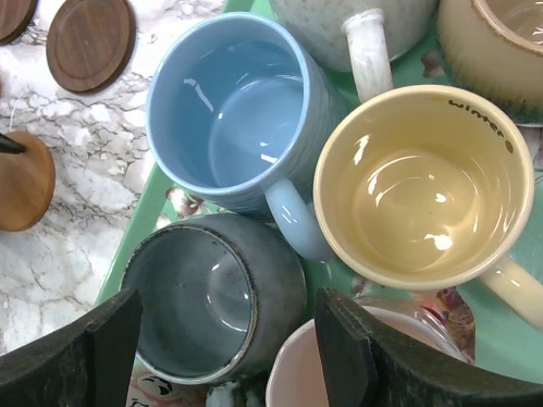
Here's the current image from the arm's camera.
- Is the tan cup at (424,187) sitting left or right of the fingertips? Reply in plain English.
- With the gripper as reference, the tan cup at (424,187) sits to the right.
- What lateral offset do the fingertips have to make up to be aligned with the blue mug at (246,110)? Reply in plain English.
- Taken left-right from the claw, the blue mug at (246,110) is located 1cm to the right.
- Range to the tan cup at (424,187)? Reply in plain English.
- The distance from the camera to the tan cup at (424,187) is 25cm.
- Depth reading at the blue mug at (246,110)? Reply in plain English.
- The estimated depth of the blue mug at (246,110) from the camera is 29cm.
